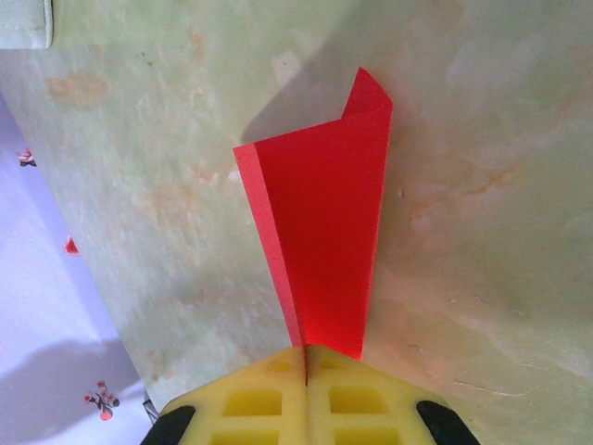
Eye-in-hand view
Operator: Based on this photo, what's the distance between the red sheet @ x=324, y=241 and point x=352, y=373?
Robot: 4.3 centimetres.
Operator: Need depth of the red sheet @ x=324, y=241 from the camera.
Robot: 11.0 centimetres.
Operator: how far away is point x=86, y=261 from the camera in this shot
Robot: 56.1 centimetres.
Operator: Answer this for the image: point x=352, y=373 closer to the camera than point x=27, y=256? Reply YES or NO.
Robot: YES.
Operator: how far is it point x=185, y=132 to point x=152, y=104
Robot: 3.5 centimetres.
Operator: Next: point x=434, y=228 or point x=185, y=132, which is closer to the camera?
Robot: Point x=434, y=228.
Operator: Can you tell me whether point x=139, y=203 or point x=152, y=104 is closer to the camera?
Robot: Point x=152, y=104.
